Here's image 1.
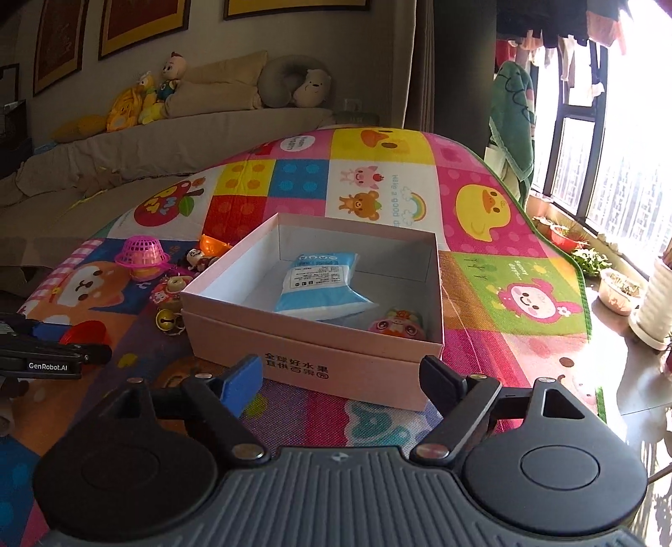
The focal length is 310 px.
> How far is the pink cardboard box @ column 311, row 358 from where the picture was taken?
214mm.
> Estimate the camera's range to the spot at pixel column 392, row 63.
763mm.
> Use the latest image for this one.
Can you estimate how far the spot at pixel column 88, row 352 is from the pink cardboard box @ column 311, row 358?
192mm.
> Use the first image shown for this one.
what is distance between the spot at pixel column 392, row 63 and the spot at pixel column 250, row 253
813mm.
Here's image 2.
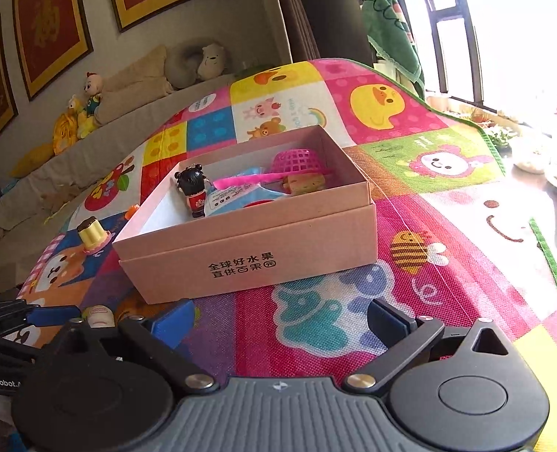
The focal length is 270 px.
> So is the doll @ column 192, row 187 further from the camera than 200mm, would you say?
Yep.
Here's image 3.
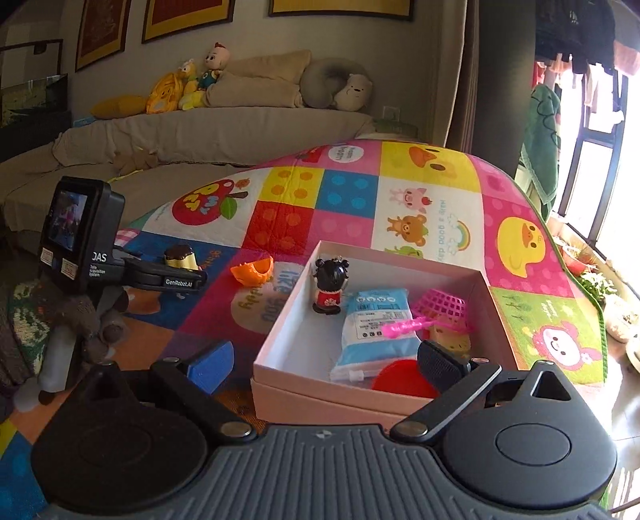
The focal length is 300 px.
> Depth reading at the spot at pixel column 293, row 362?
268mm.
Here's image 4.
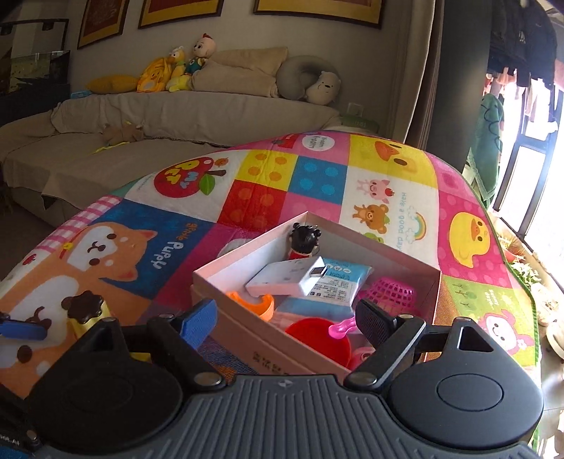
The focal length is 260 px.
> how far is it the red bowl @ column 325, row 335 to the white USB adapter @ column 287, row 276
73mm.
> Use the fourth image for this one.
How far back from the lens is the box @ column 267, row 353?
187mm.
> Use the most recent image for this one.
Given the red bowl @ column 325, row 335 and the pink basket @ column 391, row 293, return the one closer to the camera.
The red bowl.
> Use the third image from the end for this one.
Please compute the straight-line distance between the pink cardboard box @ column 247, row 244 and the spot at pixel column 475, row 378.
157mm.
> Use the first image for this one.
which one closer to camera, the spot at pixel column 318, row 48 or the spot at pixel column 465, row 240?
The spot at pixel column 465, row 240.
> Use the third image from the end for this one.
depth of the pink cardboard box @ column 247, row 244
185mm.
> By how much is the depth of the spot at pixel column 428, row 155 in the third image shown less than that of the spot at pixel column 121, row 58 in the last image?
746mm.
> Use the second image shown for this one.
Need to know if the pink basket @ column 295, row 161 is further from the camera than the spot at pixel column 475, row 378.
Yep.
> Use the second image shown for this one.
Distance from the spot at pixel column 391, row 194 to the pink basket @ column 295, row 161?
113mm.
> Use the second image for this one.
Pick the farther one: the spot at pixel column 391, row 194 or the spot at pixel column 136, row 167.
The spot at pixel column 136, row 167.
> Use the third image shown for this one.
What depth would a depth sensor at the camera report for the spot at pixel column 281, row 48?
1144mm.
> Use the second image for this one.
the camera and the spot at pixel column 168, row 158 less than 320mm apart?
Nope.
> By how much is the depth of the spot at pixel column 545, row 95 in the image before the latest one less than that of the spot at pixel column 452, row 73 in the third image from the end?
1241mm.
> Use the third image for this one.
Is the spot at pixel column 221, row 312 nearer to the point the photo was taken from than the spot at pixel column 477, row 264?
Yep.
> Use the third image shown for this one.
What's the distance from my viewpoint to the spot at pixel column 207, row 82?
1210mm.
